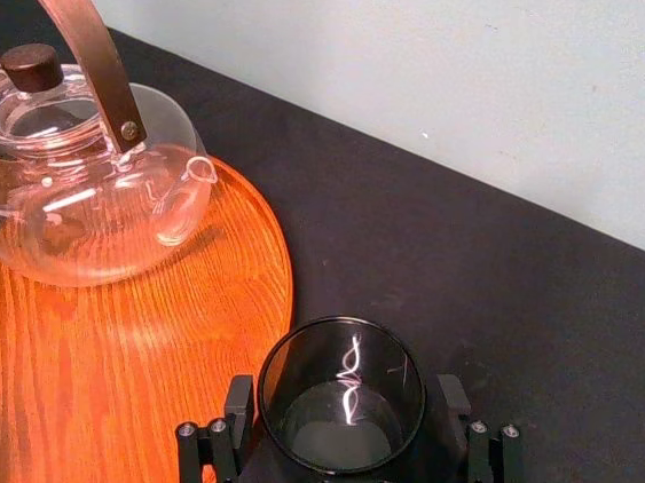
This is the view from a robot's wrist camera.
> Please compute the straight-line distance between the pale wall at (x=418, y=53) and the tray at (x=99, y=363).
It comes to 29.5cm.
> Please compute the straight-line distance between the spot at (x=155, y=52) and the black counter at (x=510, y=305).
It comes to 49.0cm.
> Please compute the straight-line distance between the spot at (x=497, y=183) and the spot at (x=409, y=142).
It comes to 8.1cm.
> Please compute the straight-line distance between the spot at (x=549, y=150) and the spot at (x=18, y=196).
It comes to 32.9cm.
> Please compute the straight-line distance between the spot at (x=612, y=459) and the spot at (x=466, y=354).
It comes to 8.2cm.
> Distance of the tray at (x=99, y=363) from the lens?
Its depth is about 25.0cm.
